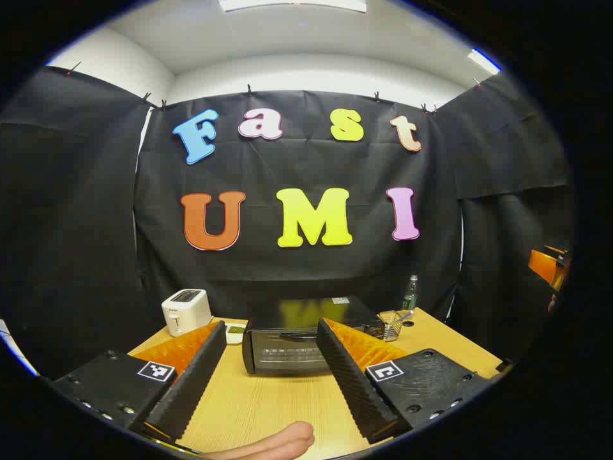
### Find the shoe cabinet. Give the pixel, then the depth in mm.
I can't see the shoe cabinet here.

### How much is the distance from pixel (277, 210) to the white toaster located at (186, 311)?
570 mm

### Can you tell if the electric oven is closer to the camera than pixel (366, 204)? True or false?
true

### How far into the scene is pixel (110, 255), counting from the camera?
543 mm

